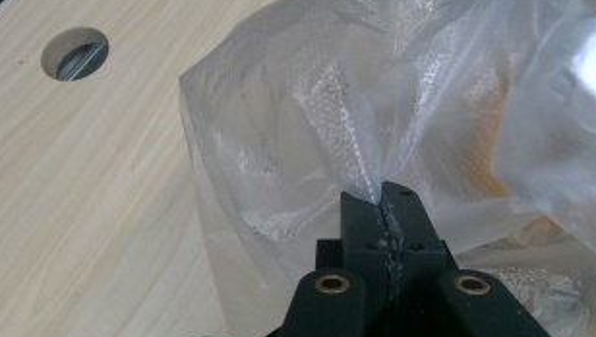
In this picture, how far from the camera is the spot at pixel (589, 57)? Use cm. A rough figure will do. That's 8 cm.
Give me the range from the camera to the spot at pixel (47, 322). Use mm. I'd say 251 mm.
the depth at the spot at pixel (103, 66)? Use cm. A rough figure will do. 33 cm or so.
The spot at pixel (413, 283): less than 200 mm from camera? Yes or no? yes
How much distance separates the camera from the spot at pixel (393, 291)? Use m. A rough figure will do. Somewhere near 0.08 m.
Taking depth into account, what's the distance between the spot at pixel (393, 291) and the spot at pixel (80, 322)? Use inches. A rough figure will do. roughly 9 in
